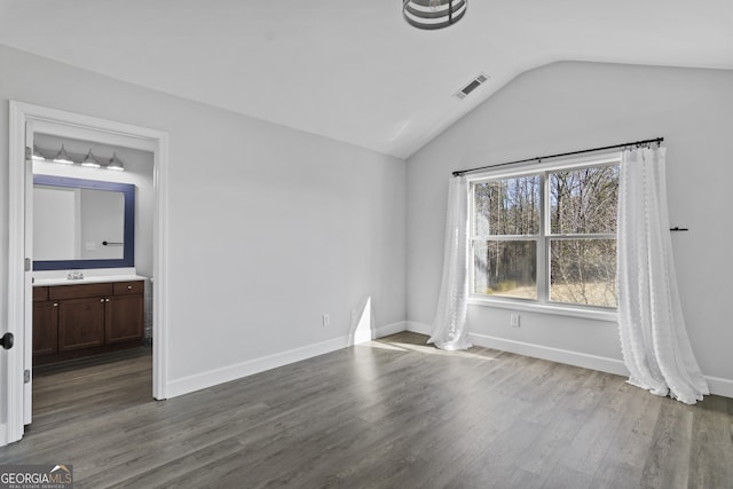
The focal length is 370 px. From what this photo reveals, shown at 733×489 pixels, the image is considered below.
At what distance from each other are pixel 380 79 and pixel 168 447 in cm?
343

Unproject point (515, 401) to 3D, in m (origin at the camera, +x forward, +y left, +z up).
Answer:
(3.00, -1.21, -1.27)

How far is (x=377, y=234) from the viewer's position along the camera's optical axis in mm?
4945

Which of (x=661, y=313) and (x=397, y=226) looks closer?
(x=661, y=313)

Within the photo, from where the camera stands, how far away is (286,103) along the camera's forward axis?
3551 millimetres

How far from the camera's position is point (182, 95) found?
10.2ft

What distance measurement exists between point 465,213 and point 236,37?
10.1 ft

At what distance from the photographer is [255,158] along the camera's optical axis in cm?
361

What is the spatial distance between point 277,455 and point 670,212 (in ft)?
12.3

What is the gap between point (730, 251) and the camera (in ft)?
10.0

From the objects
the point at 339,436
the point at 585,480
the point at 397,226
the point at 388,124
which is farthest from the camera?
the point at 397,226

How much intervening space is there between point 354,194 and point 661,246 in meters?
3.12

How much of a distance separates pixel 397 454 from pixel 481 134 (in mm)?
3681

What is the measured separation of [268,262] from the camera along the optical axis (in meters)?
3.73

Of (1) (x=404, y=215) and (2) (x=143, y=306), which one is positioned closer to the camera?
(2) (x=143, y=306)

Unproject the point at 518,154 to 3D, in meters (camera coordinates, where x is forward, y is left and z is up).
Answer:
(4.24, -1.73, 1.03)

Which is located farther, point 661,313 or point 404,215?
point 404,215

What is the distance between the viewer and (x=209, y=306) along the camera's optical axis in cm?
330

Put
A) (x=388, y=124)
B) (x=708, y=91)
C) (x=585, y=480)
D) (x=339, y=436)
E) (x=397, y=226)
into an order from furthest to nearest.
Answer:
(x=397, y=226) → (x=388, y=124) → (x=708, y=91) → (x=339, y=436) → (x=585, y=480)

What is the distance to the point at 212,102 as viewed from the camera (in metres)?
3.27

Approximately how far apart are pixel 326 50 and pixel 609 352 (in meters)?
3.82

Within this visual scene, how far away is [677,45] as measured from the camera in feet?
9.18

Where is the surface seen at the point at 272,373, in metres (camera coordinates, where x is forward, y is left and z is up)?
(3.62, 0.92, -1.26)
